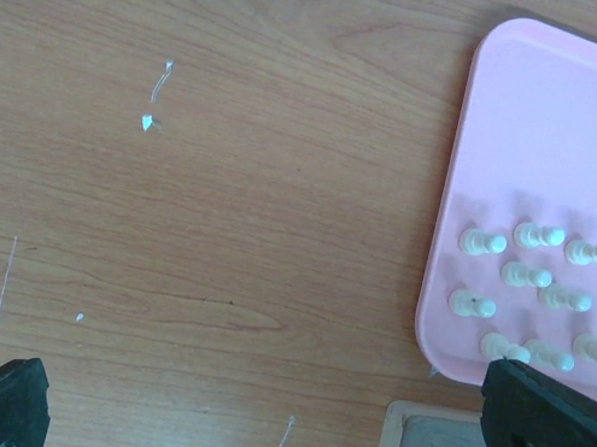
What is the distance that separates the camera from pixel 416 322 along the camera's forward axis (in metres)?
0.28

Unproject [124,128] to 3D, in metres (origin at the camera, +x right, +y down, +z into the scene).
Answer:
(-0.090, -0.050, 0.239)

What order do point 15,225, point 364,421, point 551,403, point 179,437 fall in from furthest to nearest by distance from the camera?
point 364,421
point 179,437
point 15,225
point 551,403

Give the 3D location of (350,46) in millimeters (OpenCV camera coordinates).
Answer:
(30, -102, 274)

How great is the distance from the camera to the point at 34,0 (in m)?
0.23

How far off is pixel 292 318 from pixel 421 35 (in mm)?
184

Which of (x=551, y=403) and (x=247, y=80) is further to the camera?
(x=247, y=80)

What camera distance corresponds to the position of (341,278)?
10.72 inches

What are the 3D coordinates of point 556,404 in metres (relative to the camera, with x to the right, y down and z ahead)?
(0.040, 0.028, 0.076)

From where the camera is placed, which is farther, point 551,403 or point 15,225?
point 15,225

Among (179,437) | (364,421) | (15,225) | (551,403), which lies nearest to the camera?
(551,403)

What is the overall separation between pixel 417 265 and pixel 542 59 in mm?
154

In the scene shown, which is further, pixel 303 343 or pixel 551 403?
pixel 303 343

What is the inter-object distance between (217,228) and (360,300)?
92 mm

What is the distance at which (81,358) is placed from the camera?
233 mm

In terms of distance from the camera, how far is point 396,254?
28.2 cm

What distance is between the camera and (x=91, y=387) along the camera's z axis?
0.23m

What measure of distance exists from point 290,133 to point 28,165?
0.452ft

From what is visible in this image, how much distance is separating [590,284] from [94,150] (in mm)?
313

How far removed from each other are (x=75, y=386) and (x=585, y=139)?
0.34m

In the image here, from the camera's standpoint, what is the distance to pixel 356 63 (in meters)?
0.28

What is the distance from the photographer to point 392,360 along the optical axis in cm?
28.1

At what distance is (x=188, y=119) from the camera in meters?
0.25
